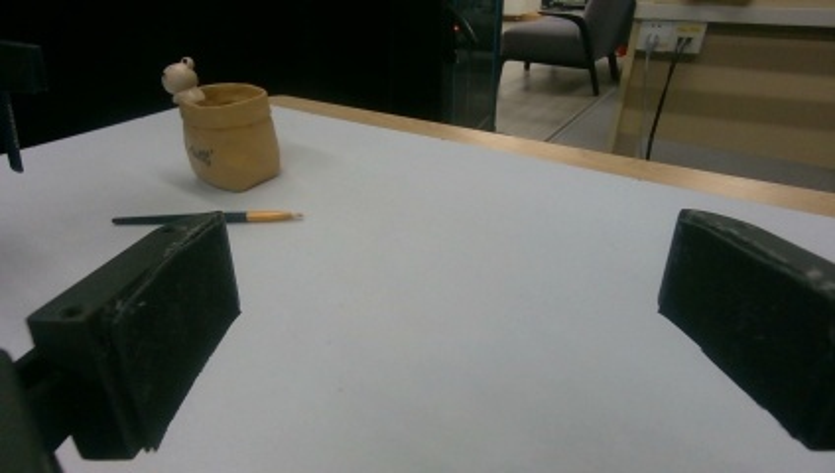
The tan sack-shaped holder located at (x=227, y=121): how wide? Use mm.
77 mm
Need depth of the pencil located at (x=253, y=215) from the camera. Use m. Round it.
0.33 m
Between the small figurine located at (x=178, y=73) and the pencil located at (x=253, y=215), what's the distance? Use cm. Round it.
14 cm
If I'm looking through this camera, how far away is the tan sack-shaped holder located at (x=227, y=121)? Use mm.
345 mm
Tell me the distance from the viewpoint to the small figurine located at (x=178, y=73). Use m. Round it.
0.35 m
